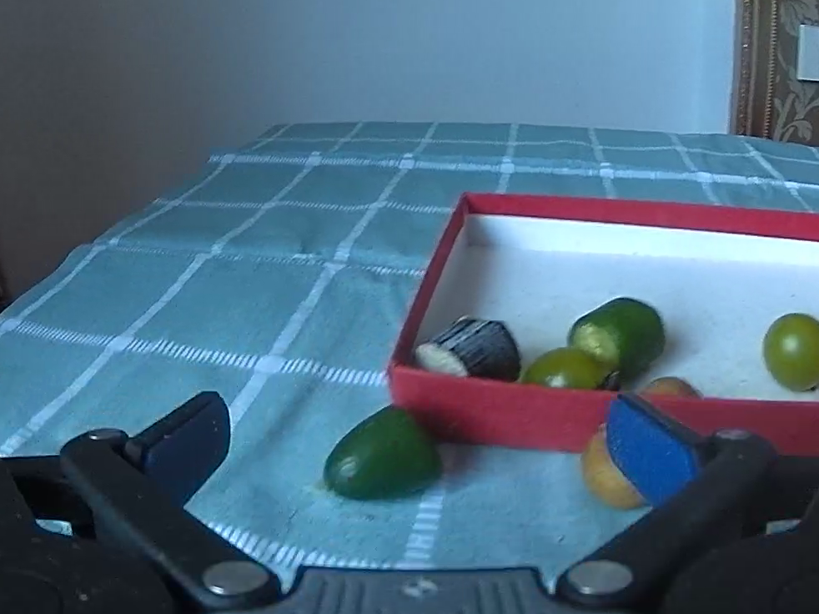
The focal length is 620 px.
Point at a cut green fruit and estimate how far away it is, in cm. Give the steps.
Location: (388, 455)
Edges: (356, 425), (399, 496)
Size in pixels = sqrt((399 - 356)^2 + (496 - 425)^2) = 83 px
Physical size ≈ 2.8 cm
Depth = focal length * physical size / size in pixels = 620 * 2.8 / 83 = 20.9 cm
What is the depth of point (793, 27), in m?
0.796
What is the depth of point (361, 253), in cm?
39.2
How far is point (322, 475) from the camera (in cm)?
21.9
